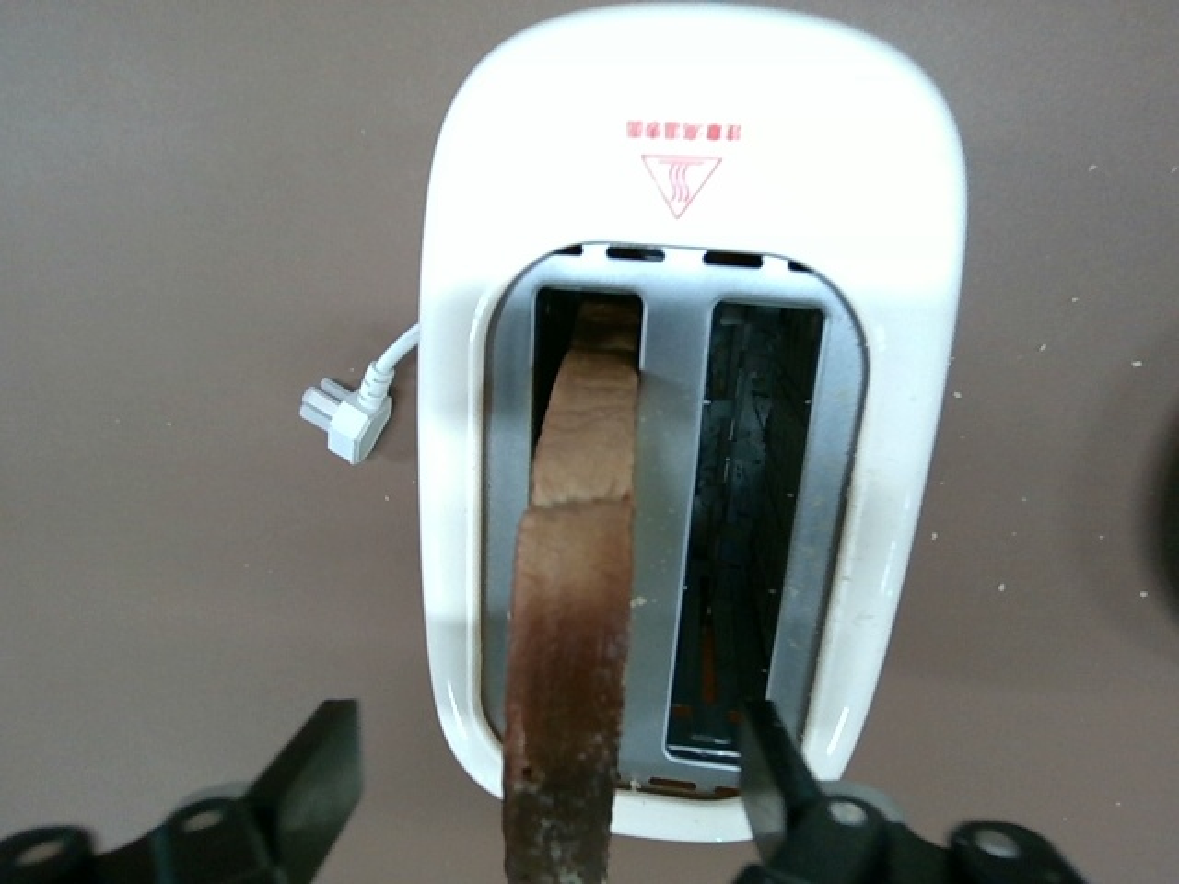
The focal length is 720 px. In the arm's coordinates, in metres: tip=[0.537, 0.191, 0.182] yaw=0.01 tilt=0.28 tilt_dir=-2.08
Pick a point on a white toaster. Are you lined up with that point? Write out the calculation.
White toaster: at (699, 131)
Spot straight below the gripper: (630, 448)
Error right in the picture: about 0.031 m
Error up in the picture: about 0.126 m
Picture right, in the arm's axes = (cos(yaw), sin(yaw)) = (cos(0.01), sin(0.01)) = (1.000, 0.010)
Picture up, in the arm's axes = (-sin(yaw), cos(yaw)) = (-0.010, 1.000)
Move = error right * picture right + error up * picture up = 0.031 * (1.000, 0.010) + 0.126 * (-0.010, 1.000) = (0.030, 0.126) m
Goal = tip + move = (0.537, 0.191) + (0.030, 0.126) = (0.567, 0.317) m
Distance to move = sqrt(0.030^2 + 0.126^2) = 0.130 m
Lined up (within 0.02 m)? 0.130 >= 0.02, so no
